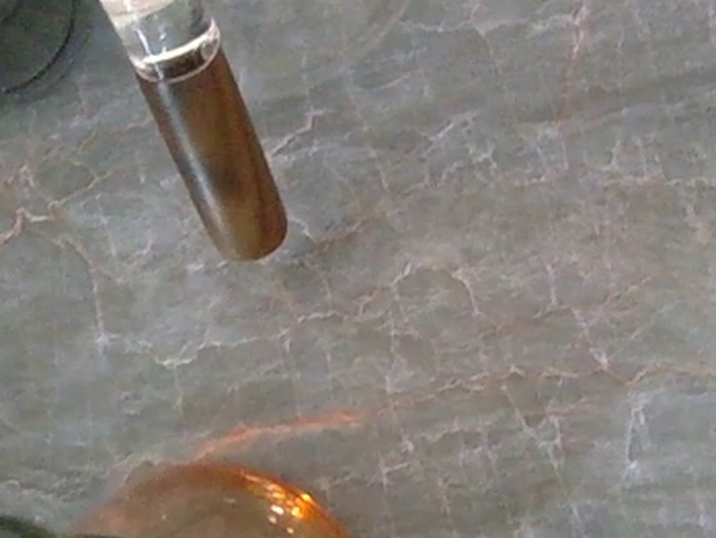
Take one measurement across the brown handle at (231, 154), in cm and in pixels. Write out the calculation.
Real size ≈ 2.1 cm
Endpoints: (181, 175), (259, 143)
Apparent size = sqrt((259 - 181)^2 + (175 - 143)^2) = 84 px
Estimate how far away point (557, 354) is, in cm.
23.7
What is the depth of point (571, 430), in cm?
23.4
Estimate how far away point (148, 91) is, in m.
0.177
